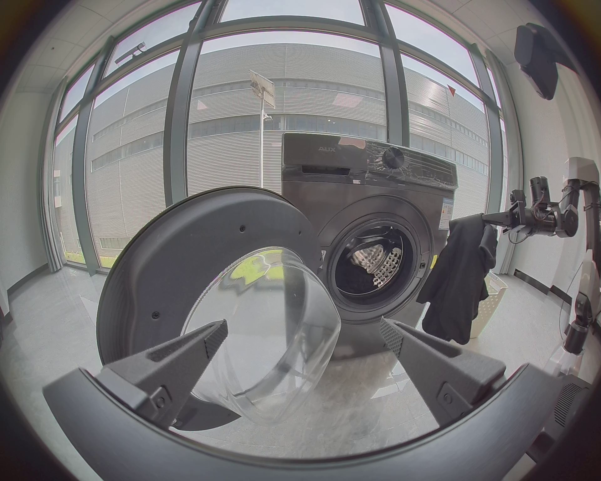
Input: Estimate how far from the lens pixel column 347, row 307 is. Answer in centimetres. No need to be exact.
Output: Its depth is about 52 cm.
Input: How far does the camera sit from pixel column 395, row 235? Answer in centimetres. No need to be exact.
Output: Close to 47 cm.
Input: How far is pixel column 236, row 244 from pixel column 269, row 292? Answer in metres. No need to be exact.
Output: Straight line: 0.08 m.
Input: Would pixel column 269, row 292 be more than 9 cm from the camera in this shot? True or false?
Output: true
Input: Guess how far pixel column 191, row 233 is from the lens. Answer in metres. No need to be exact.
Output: Pixel column 191, row 233 sits about 0.14 m away.
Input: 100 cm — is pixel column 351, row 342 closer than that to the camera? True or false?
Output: true
